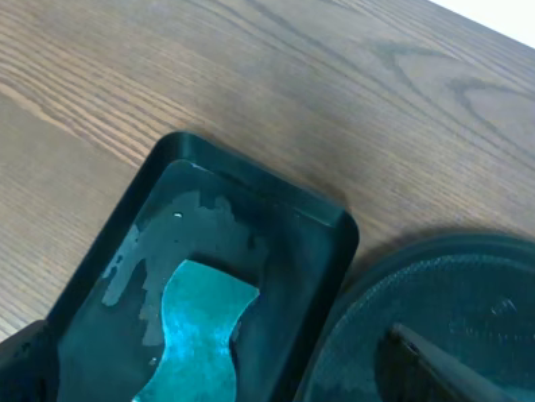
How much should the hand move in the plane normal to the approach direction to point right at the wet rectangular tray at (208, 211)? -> 9 mm to the left; 119 mm down
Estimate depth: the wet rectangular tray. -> 395 mm
